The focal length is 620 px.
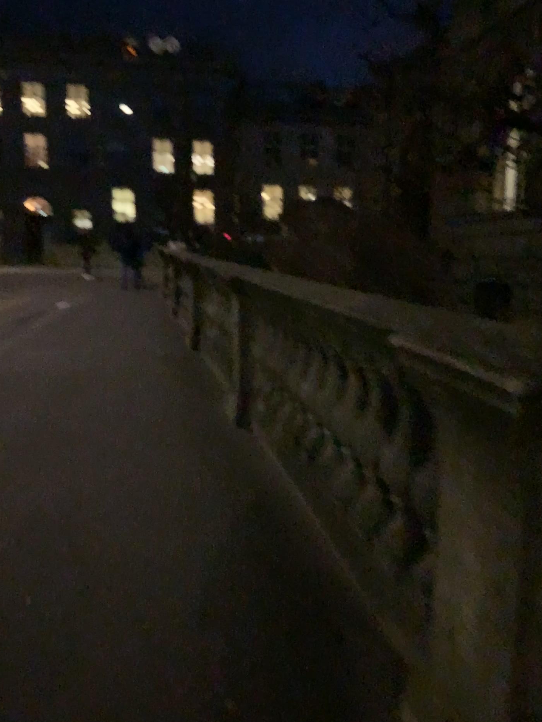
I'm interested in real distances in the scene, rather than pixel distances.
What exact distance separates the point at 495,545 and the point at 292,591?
122 centimetres

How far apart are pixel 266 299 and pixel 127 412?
1678mm

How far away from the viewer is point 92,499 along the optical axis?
3.22m

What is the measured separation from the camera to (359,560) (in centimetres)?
239

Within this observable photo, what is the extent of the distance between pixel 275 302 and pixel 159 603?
6.06ft

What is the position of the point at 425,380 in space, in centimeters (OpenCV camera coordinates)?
(43, 5, 171)

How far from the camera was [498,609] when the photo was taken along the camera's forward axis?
1.30 metres

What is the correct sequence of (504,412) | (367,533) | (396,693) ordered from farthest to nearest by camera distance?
(367,533), (396,693), (504,412)

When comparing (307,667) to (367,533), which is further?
(367,533)

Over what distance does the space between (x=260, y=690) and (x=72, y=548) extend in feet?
3.98

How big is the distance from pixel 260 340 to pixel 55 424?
1.67 meters

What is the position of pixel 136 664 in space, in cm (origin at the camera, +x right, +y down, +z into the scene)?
(-42, 95, 196)

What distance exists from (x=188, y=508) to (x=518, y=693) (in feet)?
6.75

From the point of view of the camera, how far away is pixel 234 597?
2.32 metres

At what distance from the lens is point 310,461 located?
316cm

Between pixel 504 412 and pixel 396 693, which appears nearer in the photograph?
pixel 504 412

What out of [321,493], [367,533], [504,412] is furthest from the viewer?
[321,493]

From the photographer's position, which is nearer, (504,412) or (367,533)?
(504,412)

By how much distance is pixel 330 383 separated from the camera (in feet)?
9.63

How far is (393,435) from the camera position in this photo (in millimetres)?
2259

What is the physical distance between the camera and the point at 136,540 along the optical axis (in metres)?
2.78

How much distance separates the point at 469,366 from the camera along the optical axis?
1221 mm

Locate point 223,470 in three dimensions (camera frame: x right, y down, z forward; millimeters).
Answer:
(-277, 634, 3603)
